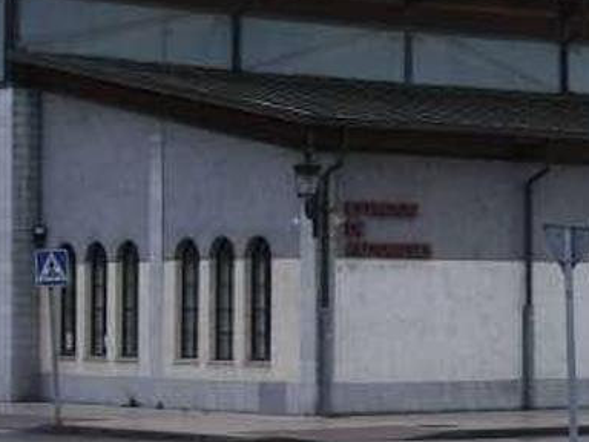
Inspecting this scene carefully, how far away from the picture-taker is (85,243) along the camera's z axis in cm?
3788

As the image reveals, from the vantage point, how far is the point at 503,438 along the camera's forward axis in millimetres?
29332

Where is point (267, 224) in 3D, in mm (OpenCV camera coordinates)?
(-411, 60, 33700)

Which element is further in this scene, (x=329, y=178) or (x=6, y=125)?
(x=6, y=125)

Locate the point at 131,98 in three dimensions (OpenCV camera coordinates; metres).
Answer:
(-2.68, -2.01, 36.17)

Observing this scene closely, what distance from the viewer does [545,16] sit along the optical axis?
138 ft

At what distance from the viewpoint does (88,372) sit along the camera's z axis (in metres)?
37.7

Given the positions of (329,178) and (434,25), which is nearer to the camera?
(329,178)

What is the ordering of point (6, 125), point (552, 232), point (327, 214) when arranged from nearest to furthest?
point (552, 232), point (327, 214), point (6, 125)

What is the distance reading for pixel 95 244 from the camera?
37705 millimetres

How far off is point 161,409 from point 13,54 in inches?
274

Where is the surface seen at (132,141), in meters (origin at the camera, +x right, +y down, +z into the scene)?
(-2.69, -1.32, 36.66)

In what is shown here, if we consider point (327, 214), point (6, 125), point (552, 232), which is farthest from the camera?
point (6, 125)

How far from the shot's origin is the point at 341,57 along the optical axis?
40082mm

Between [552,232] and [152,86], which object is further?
[152,86]

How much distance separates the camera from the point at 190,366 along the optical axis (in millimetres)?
35190

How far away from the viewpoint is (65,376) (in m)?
38.3

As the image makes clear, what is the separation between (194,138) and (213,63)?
4.08 meters

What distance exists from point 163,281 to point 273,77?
16.9 feet

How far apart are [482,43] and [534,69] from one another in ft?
4.20

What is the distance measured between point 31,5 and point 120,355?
6.31 meters

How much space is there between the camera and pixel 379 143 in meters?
33.0

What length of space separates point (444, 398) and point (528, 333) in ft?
6.33
